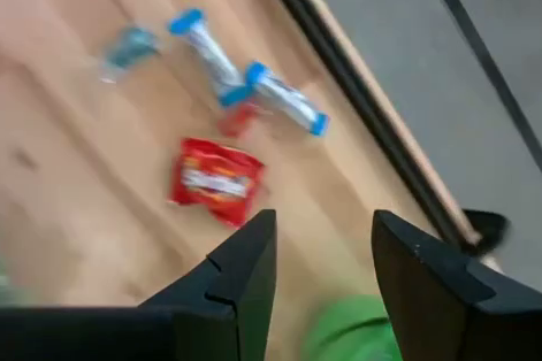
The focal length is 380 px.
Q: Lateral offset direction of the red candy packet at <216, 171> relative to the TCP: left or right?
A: left
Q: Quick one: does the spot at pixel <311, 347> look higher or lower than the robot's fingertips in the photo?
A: lower
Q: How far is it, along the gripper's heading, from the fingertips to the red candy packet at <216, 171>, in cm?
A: 21.9
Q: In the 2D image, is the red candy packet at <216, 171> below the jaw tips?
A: no
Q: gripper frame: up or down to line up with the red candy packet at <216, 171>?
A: down
